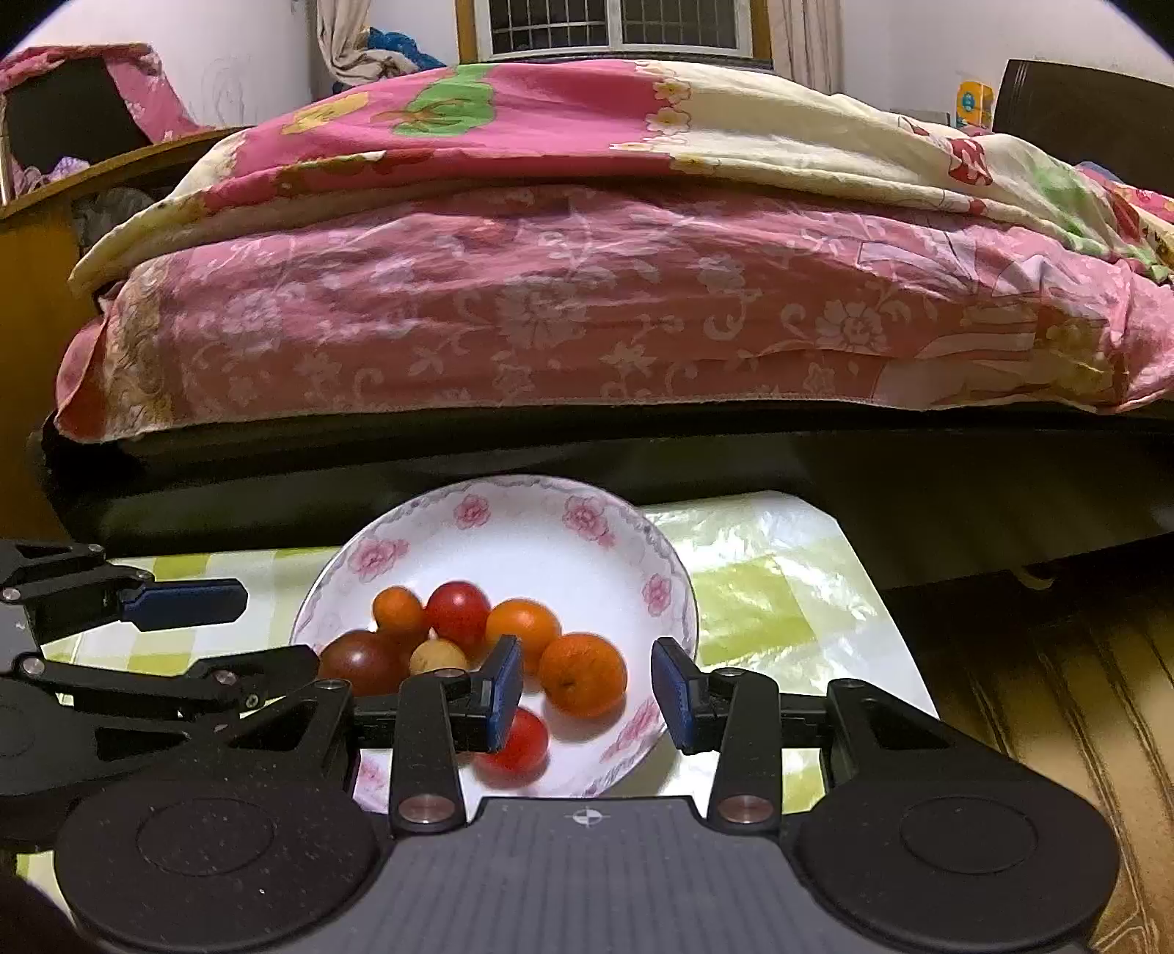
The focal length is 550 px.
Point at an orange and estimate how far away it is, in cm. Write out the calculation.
Position in the image: (580, 671)
Endpoints: (563, 636), (604, 712)
Apparent size = sqrt((604 - 563)**2 + (712 - 636)**2) = 86 px
Real size ~ 3.4 cm
Depth = focal length * real size / apparent size = 550 * 3.4 / 86 = 21.7 cm
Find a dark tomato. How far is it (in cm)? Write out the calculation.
Position in the image: (458, 607)
Endpoints: (446, 638), (473, 584)
Apparent size = sqrt((473 - 446)**2 + (638 - 584)**2) = 60 px
Real size ~ 2.7 cm
Depth = focal length * real size / apparent size = 550 * 2.7 / 60 = 24.8 cm
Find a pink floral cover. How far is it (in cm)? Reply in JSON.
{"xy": [679, 289], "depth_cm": 24.5}
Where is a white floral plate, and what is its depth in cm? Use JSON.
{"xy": [564, 544], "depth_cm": 27.5}
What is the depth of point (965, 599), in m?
0.575
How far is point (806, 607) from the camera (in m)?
0.249
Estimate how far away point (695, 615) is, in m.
0.212
